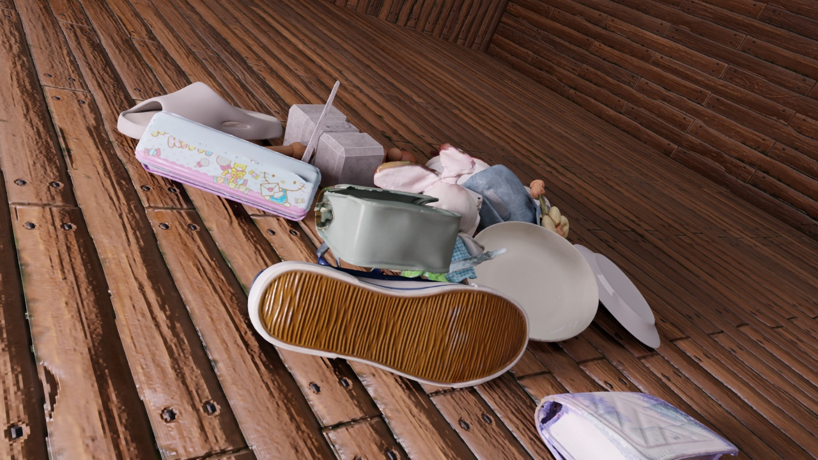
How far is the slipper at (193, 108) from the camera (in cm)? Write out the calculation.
Edges: (117, 121), (281, 123)
Physical span across the view ≈ 24.1 cm
Apparent span = √((281 - 117)² + (123 - 121)²) = 164 px
Focal length ≈ 590 px
Depth = focal length · physical span / apparent span = 590 · 24.1 / 164 = 86.7 cm
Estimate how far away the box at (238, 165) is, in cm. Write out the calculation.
Edges: (141, 135), (314, 195)
Physical span across the view ≈ 22.6 cm
Apparent span = √((314 - 141)² + (195 - 135)²) = 183 px
Depth = focal length · physical span / apparent span = 590 · 22.6 / 183 = 72.9 cm
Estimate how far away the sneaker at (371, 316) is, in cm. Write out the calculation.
Edges: (247, 307), (527, 346)
Physical span across the view ≈ 28.8 cm
Apparent span = √((527 - 247)² + (346 - 307)²) = 283 px
Depth = focal length · physical span / apparent span = 590 · 28.8 / 283 = 60.0 cm
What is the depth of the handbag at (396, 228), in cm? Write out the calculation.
Edges: (315, 217), (459, 233)
Physical span across the view ≈ 14.4 cm
Apparent span = √((459 - 315)² + (233 - 217)²) = 145 px
Depth = focal length · physical span / apparent span = 590 · 14.4 / 145 = 58.6 cm
